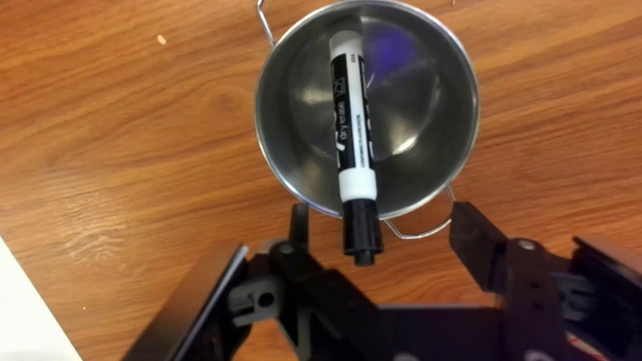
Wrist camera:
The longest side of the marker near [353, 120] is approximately five inches.
